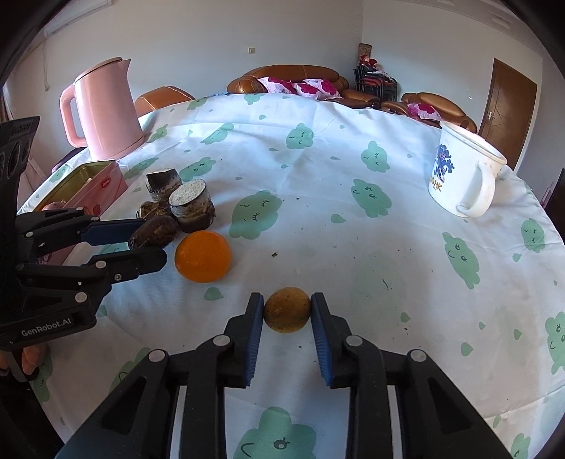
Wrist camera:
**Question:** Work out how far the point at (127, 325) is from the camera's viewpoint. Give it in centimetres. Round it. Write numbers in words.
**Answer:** twelve centimetres

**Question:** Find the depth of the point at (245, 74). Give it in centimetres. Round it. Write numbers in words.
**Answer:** two hundred ten centimetres

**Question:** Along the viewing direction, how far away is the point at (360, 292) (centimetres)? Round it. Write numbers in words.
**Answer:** fourteen centimetres

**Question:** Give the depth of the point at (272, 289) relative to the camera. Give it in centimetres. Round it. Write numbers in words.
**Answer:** fourteen centimetres

